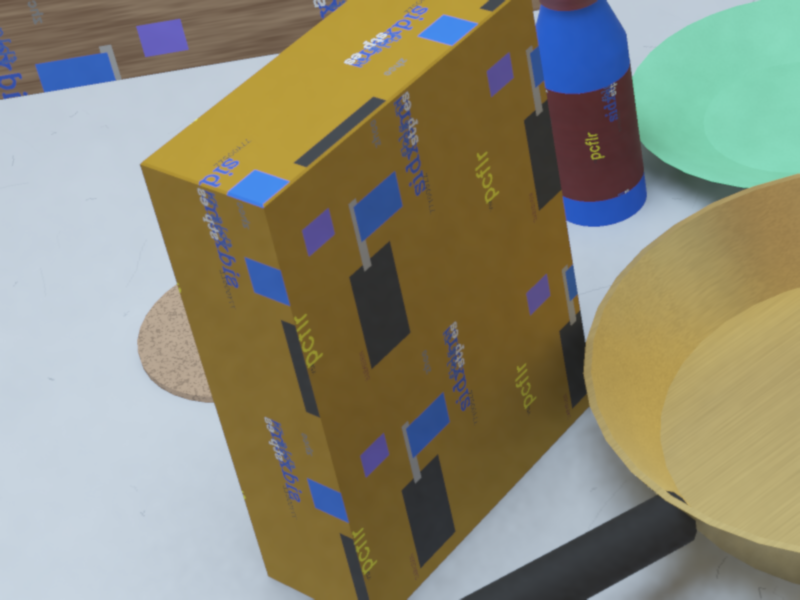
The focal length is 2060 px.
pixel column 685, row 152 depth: 99.3 cm.
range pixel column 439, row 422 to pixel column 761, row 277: 19.4 cm.
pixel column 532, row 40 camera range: 77.1 cm.
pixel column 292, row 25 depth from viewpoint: 147.4 cm.
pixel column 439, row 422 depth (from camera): 79.6 cm.
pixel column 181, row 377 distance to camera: 94.3 cm.
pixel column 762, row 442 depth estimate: 84.4 cm.
